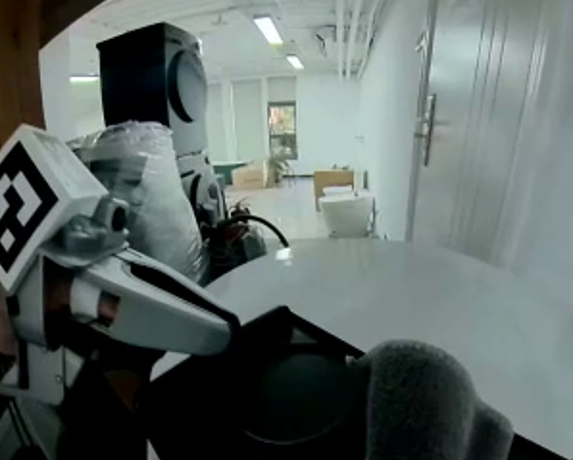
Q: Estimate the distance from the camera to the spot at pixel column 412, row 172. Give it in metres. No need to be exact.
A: 1.56
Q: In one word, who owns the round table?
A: Unknown
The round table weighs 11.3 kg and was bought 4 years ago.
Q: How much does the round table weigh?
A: The round table weighs 11.3 kg.
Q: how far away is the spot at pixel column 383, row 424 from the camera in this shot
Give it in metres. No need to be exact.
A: 0.08
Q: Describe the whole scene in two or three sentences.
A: A gripper with a black-and-white marker reaches in from the left, over a dark object beside a pale, glossy round table. Next to the dark object is a fuzzy grey item in the foreground. Behind the table is a bright white room with stacked machines, a door, cardboard boxes and ceiling lights.
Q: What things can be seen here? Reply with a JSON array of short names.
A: ["gripper", "black-and-white marker", "round table", "dark object", "fuzzy grey item", "stacked machines with round doors", "clear plastic wrapping", "door", "cardboard boxes", "white toilet-like fixture", "plant", "window", "ceiling lights"]
